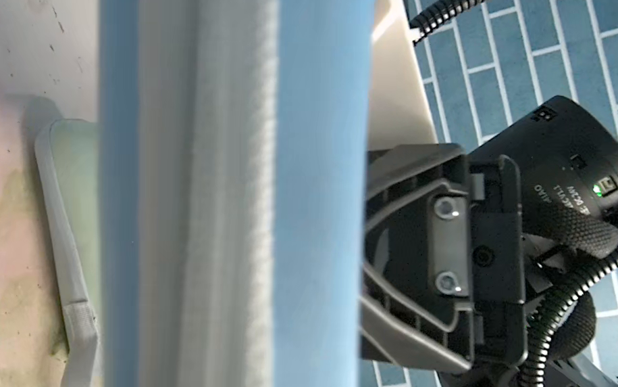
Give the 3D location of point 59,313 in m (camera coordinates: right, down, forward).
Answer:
(-0.175, 0.078, 0.293)

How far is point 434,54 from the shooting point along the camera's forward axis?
27.10 inches

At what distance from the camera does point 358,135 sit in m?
0.06

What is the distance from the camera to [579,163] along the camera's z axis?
21.6 cm

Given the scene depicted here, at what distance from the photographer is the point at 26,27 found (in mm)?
310

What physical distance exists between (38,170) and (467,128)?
0.57 meters

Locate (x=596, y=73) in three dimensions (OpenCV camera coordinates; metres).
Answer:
(0.372, -0.151, 0.681)

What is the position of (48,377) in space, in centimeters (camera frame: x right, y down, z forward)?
(-17.0, 11.2, 27.3)

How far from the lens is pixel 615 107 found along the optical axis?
682 millimetres

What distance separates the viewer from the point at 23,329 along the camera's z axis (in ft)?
0.84

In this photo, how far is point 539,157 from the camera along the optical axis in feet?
0.73

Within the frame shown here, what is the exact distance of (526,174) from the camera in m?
0.22

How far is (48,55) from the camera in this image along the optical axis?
1.099ft
